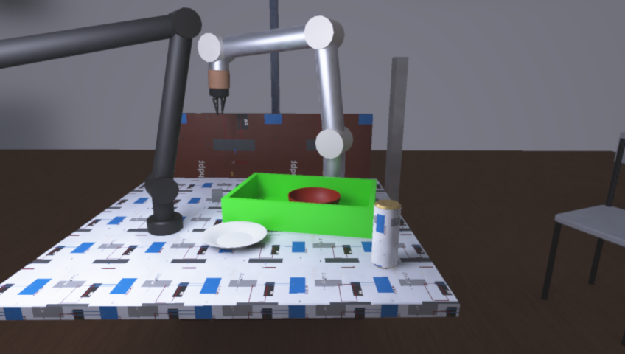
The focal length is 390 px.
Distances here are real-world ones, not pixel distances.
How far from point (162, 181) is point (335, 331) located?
1185 mm

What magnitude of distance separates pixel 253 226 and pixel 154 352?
1.036m

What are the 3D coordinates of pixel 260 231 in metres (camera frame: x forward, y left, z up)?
(0.925, 0.124, -0.131)

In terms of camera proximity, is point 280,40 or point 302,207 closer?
point 302,207

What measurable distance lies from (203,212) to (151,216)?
155 mm

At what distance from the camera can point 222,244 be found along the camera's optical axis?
0.881 metres

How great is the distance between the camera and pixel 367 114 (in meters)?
1.576

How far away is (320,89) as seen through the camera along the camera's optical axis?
1.175 m

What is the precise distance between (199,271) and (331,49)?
72.9 centimetres

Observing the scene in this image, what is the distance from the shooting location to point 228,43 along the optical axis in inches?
49.43

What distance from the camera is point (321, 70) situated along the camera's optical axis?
115.5 centimetres

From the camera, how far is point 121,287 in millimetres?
711

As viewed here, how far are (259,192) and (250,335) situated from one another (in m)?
0.835

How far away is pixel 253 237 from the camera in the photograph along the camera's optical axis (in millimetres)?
914

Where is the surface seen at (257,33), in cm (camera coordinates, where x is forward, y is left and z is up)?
(121.8, 17.3, 45.2)

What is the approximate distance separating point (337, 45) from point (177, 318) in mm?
859

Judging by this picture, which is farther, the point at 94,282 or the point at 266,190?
the point at 266,190

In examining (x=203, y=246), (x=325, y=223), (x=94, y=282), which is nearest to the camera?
(x=94, y=282)

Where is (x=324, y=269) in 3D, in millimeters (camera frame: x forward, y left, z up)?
(782, -25, -187)

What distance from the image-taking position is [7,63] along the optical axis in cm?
71.1

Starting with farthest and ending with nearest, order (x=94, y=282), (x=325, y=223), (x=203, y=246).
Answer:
(x=325, y=223) > (x=203, y=246) > (x=94, y=282)

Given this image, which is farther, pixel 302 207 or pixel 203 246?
pixel 302 207

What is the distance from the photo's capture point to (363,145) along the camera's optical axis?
1611mm
